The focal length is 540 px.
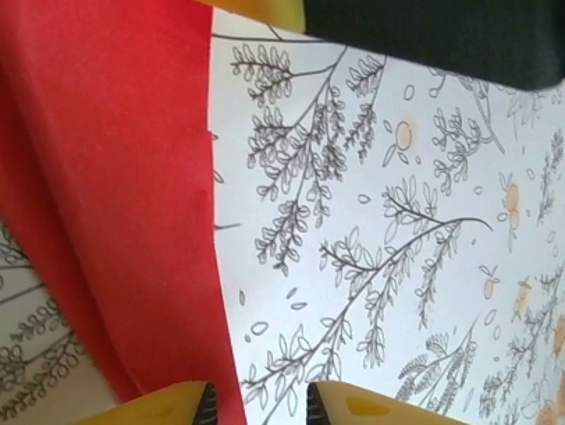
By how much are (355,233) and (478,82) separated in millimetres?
93

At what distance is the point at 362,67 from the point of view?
0.492 ft

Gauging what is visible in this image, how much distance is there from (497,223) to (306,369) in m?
0.125

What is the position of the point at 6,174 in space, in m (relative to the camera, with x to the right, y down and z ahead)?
(-0.043, -0.006, 0.081)

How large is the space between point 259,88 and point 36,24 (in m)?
0.053

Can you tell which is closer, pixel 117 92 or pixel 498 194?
pixel 117 92

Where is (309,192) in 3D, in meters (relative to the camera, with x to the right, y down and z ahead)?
(0.007, -0.005, 0.136)

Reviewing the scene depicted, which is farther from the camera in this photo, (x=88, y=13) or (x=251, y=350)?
(x=251, y=350)

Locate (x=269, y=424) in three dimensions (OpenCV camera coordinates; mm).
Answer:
(-3, 50, 130)

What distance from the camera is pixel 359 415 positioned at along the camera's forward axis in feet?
0.252

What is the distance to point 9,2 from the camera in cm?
7.6

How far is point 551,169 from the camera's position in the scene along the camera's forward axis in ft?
0.901

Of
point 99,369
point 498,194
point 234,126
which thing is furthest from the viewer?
point 498,194

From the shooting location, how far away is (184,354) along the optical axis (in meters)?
0.107

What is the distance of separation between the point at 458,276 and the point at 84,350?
147 mm

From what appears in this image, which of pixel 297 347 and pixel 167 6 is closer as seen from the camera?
pixel 167 6

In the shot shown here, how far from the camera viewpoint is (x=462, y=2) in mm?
66

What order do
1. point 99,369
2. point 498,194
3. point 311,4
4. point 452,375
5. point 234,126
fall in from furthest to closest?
point 498,194, point 452,375, point 234,126, point 99,369, point 311,4

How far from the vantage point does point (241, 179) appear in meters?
0.119

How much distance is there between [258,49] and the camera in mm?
120

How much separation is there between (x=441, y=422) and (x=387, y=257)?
93mm

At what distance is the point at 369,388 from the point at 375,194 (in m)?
0.057

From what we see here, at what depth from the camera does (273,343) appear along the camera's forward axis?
0.423ft
